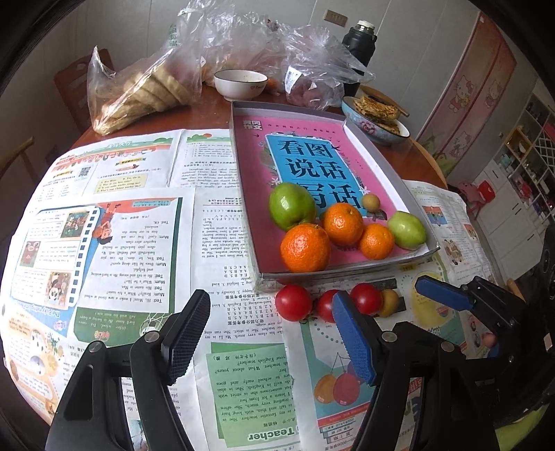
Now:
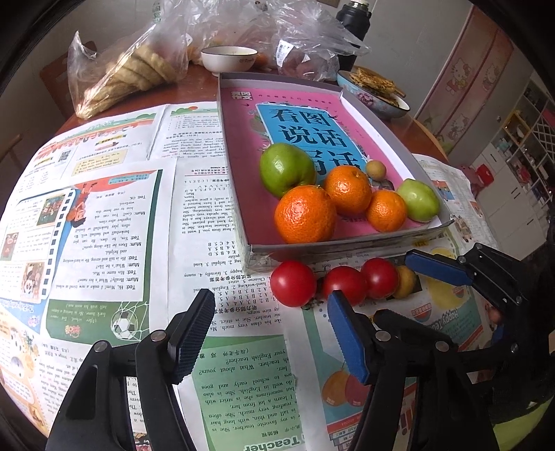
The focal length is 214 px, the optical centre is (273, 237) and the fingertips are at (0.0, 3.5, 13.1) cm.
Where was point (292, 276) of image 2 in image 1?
[293, 296]
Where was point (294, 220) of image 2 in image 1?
[296, 253]
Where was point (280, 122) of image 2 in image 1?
[287, 155]
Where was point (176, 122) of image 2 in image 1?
[192, 150]
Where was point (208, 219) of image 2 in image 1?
[224, 245]
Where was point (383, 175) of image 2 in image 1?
[378, 206]
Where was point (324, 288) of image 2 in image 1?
[319, 307]
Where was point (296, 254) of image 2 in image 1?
[297, 279]
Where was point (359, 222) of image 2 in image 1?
[352, 251]
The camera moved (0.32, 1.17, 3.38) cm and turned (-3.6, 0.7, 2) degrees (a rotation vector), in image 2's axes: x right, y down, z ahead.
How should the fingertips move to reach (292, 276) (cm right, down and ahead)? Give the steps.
Same point in image 1: (293, 296)
Lens distortion: small
With the camera's turn undone = (293, 296) rotated by (3.6, -0.7, -2) degrees = (292, 281)
Parallax in y = 281 - 276 = 5 px, too small to triangulate
Depth by eye ≈ 12.6 cm
Right of the camera = (x - centre x) × depth / focal length = (292 - 273) × 12.6 / 214 = 1.1 cm
Down from the camera = (y - centre y) × depth / focal length = (276 - 237) × 12.6 / 214 = 2.3 cm
From the fingertips = (right, down, depth) - fingertips = (1.1, 2.3, 12.6) - (0.0, 3.5, 13.1) = (1.1, -1.2, -0.5) cm
If I closed now, would that point be between the fingertips? maybe
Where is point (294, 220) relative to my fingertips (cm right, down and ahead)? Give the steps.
Same point in image 1: (296, 253)
Lens distortion: small
With the camera's turn undone = (296, 253) rotated by (3.6, -0.7, -2) degrees = (294, 239)
Parallax in y = 239 - 220 = 19 px
Pixels from centre = 239 - 237 = 2 px
Depth = (focal length × move down - pixels from centre × move ahead) / parallax = (214 × 1.17 - 2 × 3.38) / 19 = (250.38 - 6.76) / 19 = 243.62 / 19 = 12.8 cm
Right of the camera = (x - centre x) × depth / focal length = (294 - 273) × 12.8 / 214 = 1.3 cm
Down from the camera = (y - centre y) × depth / focal length = (220 - 237) × 12.8 / 214 = -1.0 cm
From the fingertips = (right, down, depth) - fingertips = (1.3, -1.0, 12.8) - (0.0, 3.5, 13.1) = (1.3, -4.5, -0.3) cm
If I closed now, would that point be between the fingertips? no
